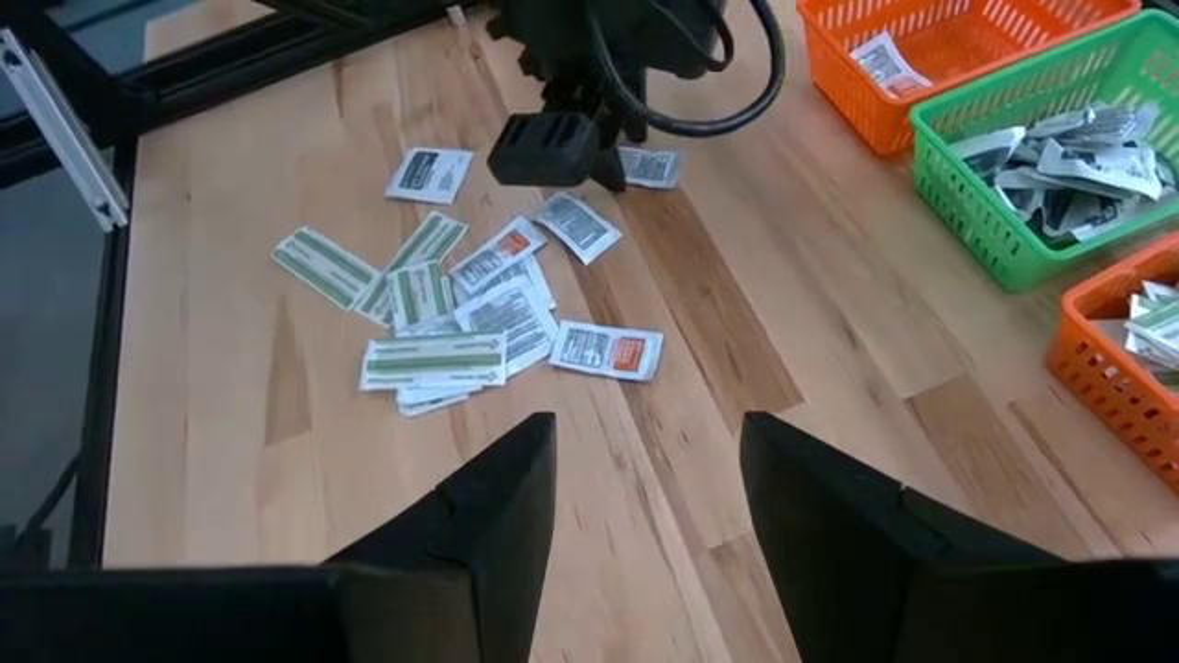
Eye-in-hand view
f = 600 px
Tip to tip, the white packet located at 599,350 measures about six centimetres.
Edge to edge, the white packet located at 599,350 spans three centimetres.
Between the green-and-white strip packet located at 308,255 and the white packet located at 599,350, the object deeper in the scene is the green-and-white strip packet.
From the lens, the green basket is about thirty-four centimetres away.
